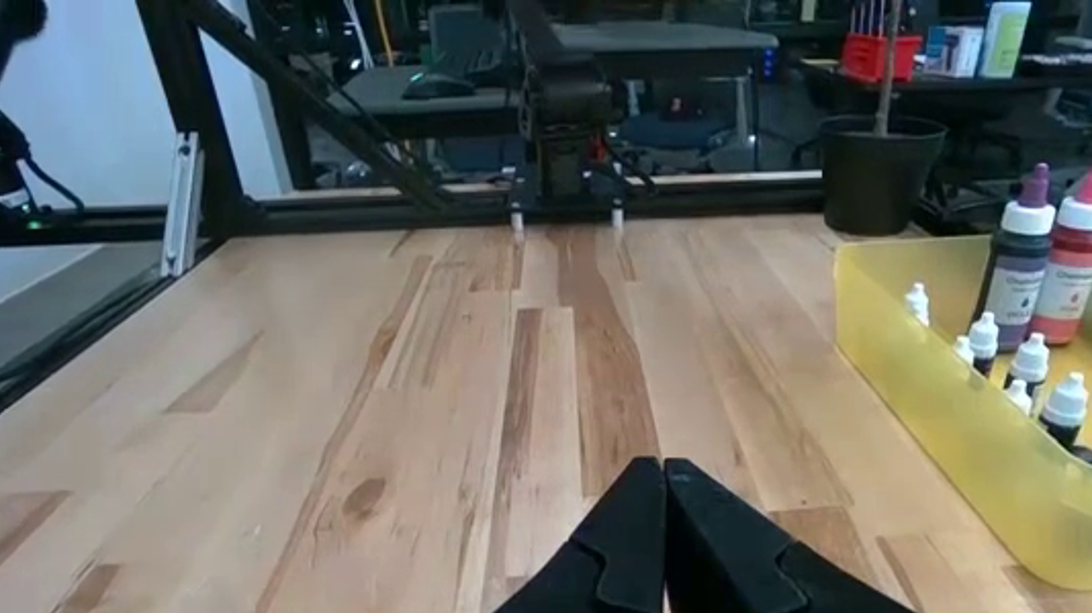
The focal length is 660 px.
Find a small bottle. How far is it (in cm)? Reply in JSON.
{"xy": [1064, 415], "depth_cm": 33.2}
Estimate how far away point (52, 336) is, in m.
0.498
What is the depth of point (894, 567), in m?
0.288
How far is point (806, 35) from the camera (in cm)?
317.3
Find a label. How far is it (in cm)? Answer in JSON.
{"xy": [1068, 278], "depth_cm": 42.7}
